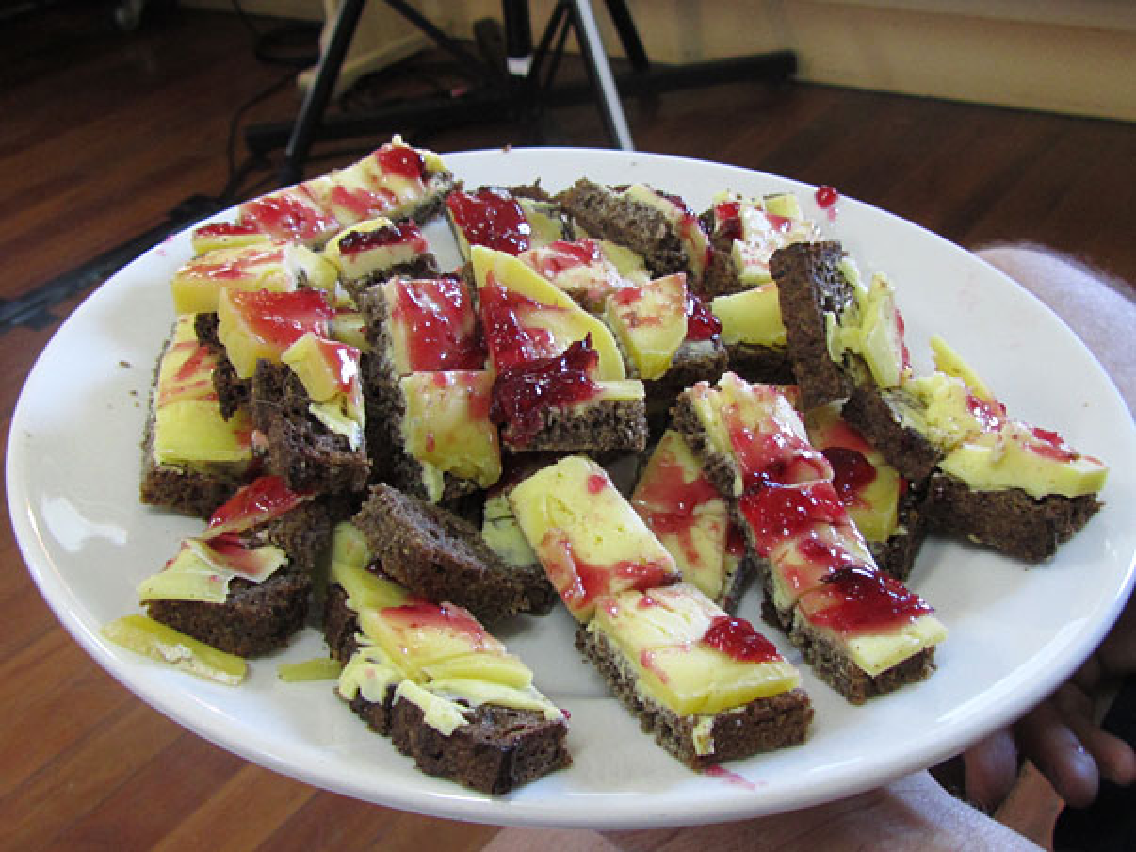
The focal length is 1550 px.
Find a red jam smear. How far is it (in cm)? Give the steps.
Position in the image: (867, 602)
Edges: (816, 592), (933, 609)
Size in the image = √((933 - 816)² + (609 - 592)²) = 118 px
True size ≈ 2.9 cm
Depth = focal length · true size / size in the image = 1550 · 2.9 / 118 = 38.1 cm
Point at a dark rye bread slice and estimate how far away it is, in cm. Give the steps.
Position in the image: (470, 745)
Edges: (324, 639), (541, 775)
Size in the image = √((541 - 324)² + (775 - 639)²) = 256 px
True size ≈ 5.8 cm
Depth = focal length · true size / size in the image = 1550 · 5.8 / 256 = 35.1 cm
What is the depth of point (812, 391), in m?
0.440
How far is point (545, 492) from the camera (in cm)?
40.3
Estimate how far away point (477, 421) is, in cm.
41.2
